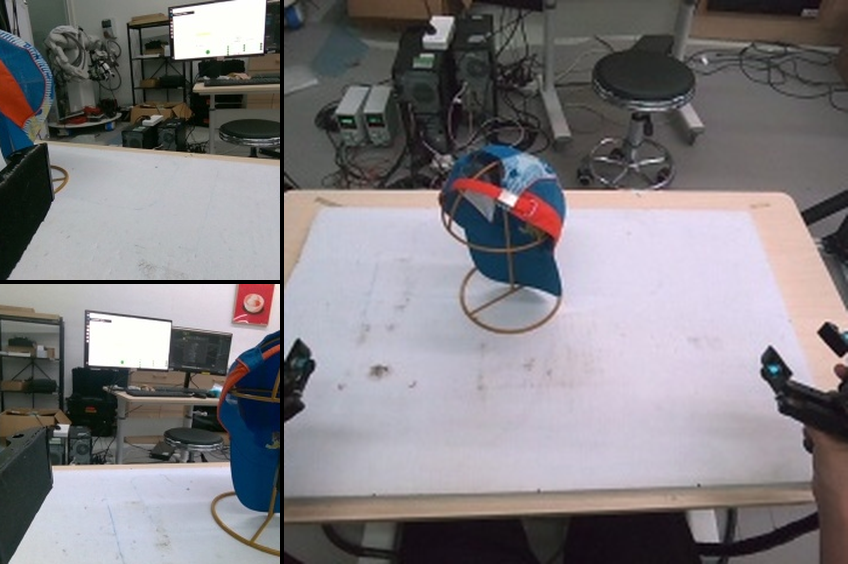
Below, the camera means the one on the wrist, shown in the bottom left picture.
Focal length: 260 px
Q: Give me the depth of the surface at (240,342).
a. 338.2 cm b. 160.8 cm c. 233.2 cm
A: a. 338.2 cm
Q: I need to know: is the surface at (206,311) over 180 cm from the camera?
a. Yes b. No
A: a. Yes
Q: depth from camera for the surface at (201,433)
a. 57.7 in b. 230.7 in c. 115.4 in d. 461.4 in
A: a. 57.7 in
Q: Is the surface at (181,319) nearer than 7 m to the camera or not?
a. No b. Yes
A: b. Yes
